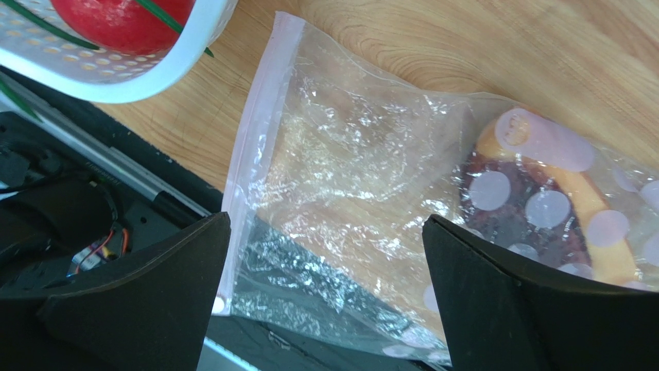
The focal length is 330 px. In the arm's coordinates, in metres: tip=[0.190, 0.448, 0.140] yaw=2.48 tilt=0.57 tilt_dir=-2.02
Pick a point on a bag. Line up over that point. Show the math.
Bag: pixel (369, 153)
Where the gripper would land: (346, 157)
Offset right in the image ≈ 0.018 m
Offset up in the image ≈ 0.003 m
Image right, in the arm's axes = (cos(yaw), sin(yaw)) = (cos(2.48), sin(2.48)) = (-0.789, 0.614)
Image up, in the arm's axes = (-sin(yaw), cos(yaw)) = (-0.614, -0.789)
Move = offset right * image right + offset up * image up = 0.018 * (-0.789, 0.614) + 0.003 * (-0.614, -0.789) = (-0.016, 0.009) m
Goal = tip + move = (0.190, 0.448) + (-0.016, 0.009) = (0.174, 0.457) m
Length of the move = sqrt((-0.016)^2 + 0.009^2) = 0.018 m
Already lined up (within 0.02 m)? 0.018 < 0.02, so yes
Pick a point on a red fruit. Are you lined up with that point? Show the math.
Red fruit: pixel (115, 23)
Where the gripper would land: (346, 157)
Offset right in the image ≈ -0.126 m
Offset up in the image ≈ 0.092 m
Image right, in the arm's axes = (cos(yaw), sin(yaw)) = (cos(2.48), sin(2.48)) = (-0.789, 0.614)
Image up, in the arm's axes = (-sin(yaw), cos(yaw)) = (-0.614, -0.789)
Move = offset right * image right + offset up * image up = -0.126 * (-0.789, 0.614) + 0.092 * (-0.614, -0.789) = (0.043, -0.150) m
Goal = tip + move = (0.190, 0.448) + (0.043, -0.150) = (0.233, 0.298) m
Length of the move = sqrt(0.043^2 + (-0.150)^2) = 0.156 m
Lined up (within 0.02 m)? 0.156 >= 0.02, so no
